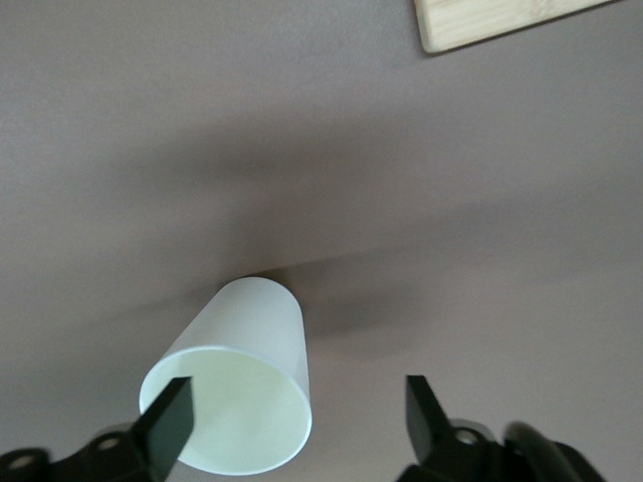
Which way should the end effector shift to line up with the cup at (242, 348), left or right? I'd say left.
